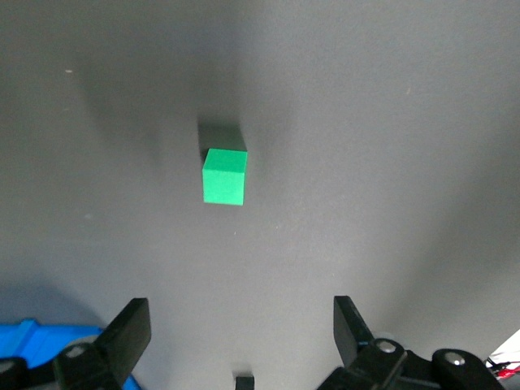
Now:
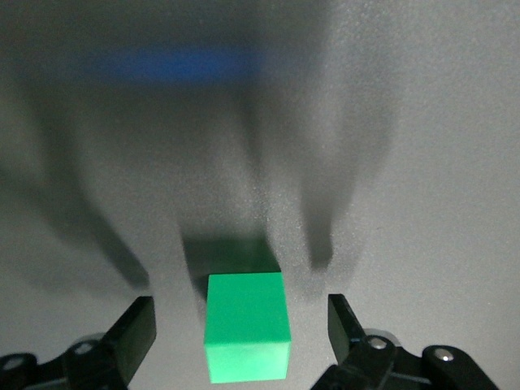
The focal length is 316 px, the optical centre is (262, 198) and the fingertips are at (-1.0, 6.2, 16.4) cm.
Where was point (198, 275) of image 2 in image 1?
[203, 147]
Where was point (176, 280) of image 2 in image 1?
[191, 150]
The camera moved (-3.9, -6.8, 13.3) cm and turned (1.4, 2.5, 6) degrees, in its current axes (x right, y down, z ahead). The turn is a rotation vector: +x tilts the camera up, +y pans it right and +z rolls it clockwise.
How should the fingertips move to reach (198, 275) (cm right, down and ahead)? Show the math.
Match in image 1: (203, 147)
Lens distortion: small
Without the rotation = (203, 147) rotated by (-1.4, -2.5, -6) degrees = (184, 162)
Disparity in y = 162 - 275 = -113 px
Pixels from centre = 162 - 198 = -36 px
Depth = (focal length * move down - pixels from centre * move ahead) / disparity = (316 * (-6.8) - (-36) * 13.3) / (-113) = (-2148.8 - (-478.8)) / (-113) = -1670 / (-113) = 14.8 cm
Right of the camera = (x - centre x) * depth / focal length = (198 - 262) * 14.8 / 316 = -3.0 cm
Down from the camera = (y - centre y) * depth / focal length = (275 - 198) * 14.8 / 316 = 3.6 cm
From the fingertips = (right, down, depth) - fingertips = (-3.0, 3.6, 14.8) - (-1.0, 6.2, 16.4) = (-2.0, -2.6, -1.6) cm
If I closed now, would that point be between the fingertips? no
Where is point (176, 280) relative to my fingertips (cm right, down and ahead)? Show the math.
Match in image 1: (191, 150)
Lens distortion: small
Without the rotation = (191, 150) rotated by (-1.4, -2.5, -6) degrees = (172, 166)
Disparity in y = 166 - 280 = -114 px
Pixels from centre = 166 - 198 = -32 px
Depth = (focal length * move down - pixels from centre * move ahead) / disparity = (316 * (-6.8) - (-32) * 13.3) / (-114) = (-2148.8 - (-425.6)) / (-114) = -1723.2 / (-114) = 15.1 cm
Right of the camera = (x - centre x) * depth / focal length = (176 - 262) * 15.1 / 316 = -4.1 cm
Down from the camera = (y - centre y) * depth / focal length = (280 - 198) * 15.1 / 316 = 3.9 cm
From the fingertips = (right, down, depth) - fingertips = (-4.1, 3.9, 15.1) - (-1.0, 6.2, 16.4) = (-3.1, -2.3, -1.3) cm
If I closed now, would that point be between the fingertips? no
